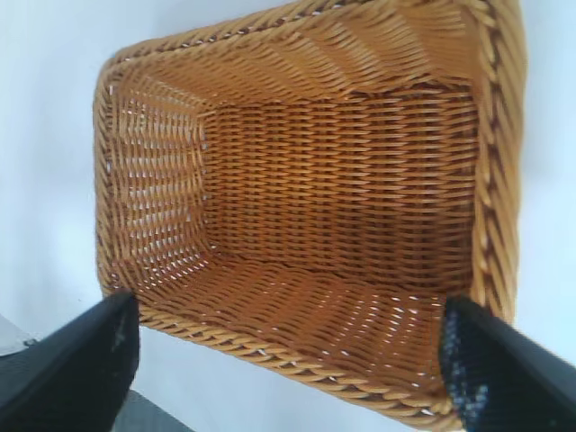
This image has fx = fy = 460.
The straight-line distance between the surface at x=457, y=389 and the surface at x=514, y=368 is 2.7 centimeters.
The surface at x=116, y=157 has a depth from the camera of 33.3 centimeters.
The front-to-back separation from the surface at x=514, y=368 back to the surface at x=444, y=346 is 3.2 centimeters.
